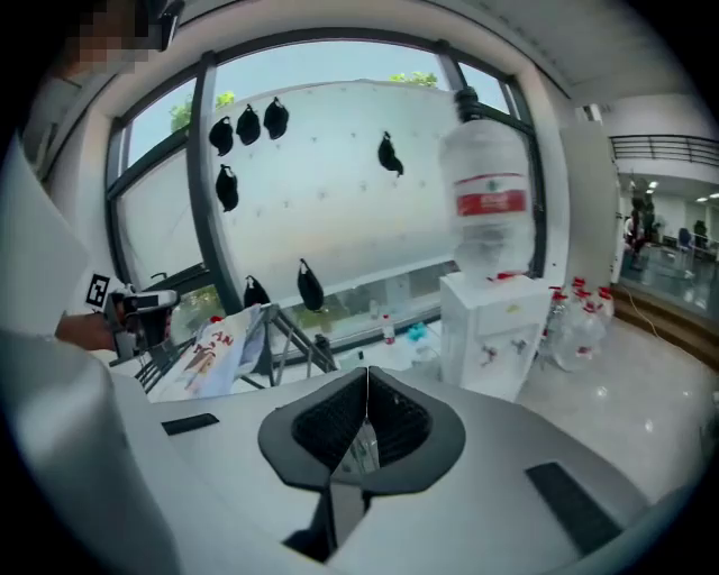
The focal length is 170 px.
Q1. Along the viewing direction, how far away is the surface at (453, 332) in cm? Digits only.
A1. 56.2

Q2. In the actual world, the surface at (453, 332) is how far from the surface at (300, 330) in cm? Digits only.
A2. 55.6

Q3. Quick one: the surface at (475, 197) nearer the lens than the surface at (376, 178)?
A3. yes

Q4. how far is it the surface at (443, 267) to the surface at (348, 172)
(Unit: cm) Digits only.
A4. 84.1

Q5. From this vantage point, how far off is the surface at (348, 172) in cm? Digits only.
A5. 78.8

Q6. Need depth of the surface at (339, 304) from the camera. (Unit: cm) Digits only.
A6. 101.1

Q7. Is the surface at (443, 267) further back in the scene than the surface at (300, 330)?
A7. yes

